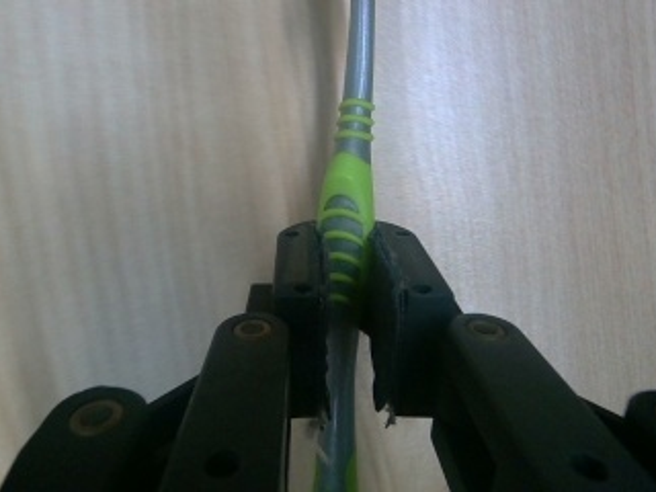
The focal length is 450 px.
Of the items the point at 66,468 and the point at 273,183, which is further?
the point at 273,183

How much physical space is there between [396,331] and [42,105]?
0.112m

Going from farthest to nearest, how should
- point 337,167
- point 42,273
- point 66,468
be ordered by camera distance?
point 42,273, point 337,167, point 66,468

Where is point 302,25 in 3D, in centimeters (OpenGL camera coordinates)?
(-0.7, 5.9, -12.0)

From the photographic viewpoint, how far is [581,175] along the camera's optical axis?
126 mm

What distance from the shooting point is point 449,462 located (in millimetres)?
73

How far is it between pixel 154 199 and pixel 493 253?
0.095m

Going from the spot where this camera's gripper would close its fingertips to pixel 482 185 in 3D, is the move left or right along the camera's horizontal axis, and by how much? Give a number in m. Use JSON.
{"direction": "right", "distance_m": 0.040}

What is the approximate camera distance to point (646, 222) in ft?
0.419

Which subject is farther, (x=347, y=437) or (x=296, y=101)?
(x=296, y=101)

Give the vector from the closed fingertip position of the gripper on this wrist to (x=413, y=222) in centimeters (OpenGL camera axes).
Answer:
(2.1, 1.4, -1.1)

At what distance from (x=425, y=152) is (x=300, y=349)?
0.070m

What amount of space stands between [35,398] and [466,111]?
14.6cm

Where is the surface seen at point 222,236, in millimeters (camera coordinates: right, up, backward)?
(-29, 3, -122)

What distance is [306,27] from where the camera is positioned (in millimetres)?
120

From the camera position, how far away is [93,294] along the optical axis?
0.121 meters

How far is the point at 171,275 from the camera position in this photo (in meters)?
0.122

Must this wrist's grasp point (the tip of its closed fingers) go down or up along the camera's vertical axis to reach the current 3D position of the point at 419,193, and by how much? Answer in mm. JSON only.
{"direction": "up", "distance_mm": 22}

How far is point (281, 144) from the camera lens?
121 millimetres

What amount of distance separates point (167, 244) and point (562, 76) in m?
0.117

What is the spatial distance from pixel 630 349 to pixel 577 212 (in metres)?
0.042

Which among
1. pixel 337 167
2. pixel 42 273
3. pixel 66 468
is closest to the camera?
pixel 66 468

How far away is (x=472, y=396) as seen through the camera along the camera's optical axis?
2.53 inches

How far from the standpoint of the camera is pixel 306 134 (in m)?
0.121

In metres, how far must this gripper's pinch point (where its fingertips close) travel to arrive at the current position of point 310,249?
0.024

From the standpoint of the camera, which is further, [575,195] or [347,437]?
[575,195]

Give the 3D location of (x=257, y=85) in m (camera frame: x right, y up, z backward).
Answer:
(-0.019, 0.044, -0.120)
